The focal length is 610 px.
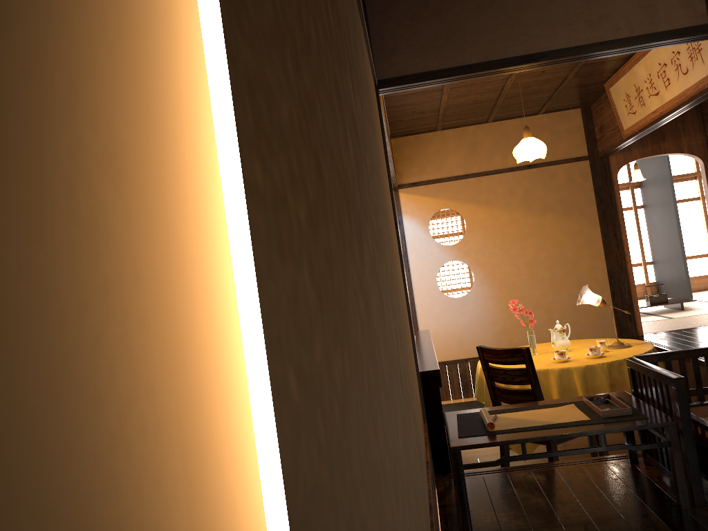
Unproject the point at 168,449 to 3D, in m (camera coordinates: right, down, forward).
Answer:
(-0.09, 0.09, 0.28)

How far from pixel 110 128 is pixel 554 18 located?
322 cm

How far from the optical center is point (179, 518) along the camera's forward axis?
28 cm

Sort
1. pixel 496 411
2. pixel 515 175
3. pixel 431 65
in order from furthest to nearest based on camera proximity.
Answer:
pixel 515 175 → pixel 431 65 → pixel 496 411

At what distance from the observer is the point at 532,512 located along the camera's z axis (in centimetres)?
252

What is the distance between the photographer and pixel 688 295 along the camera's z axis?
31.3ft

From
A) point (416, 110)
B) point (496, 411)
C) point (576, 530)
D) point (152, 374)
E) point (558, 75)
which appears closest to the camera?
point (152, 374)

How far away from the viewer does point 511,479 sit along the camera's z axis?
293 cm

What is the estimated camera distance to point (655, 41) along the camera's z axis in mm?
3022

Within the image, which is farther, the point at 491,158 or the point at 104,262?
the point at 491,158

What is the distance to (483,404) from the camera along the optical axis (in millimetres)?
6421

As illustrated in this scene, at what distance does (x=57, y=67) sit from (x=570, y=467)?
3203 mm

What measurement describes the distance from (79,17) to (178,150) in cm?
11

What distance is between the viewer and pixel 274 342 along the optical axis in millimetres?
251

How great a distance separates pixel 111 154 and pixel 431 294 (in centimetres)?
677

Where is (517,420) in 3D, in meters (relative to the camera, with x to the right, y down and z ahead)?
(0.72, 0.76, 2.70)

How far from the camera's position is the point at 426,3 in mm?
3148

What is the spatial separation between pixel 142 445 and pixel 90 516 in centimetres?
5

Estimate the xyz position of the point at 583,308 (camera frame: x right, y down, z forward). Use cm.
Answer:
(254, 67, 677)

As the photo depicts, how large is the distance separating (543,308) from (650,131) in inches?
87.9

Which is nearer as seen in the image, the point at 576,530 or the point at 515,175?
the point at 576,530

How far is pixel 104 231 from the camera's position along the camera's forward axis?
0.25 metres

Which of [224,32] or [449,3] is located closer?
[224,32]
